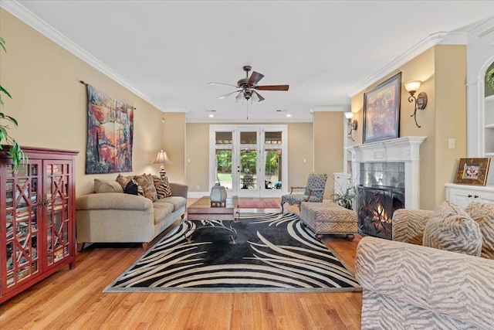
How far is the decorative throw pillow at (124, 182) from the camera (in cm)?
381.2
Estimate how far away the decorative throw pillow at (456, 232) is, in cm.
115.8
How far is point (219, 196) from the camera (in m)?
3.637
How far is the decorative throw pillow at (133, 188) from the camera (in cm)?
357.6
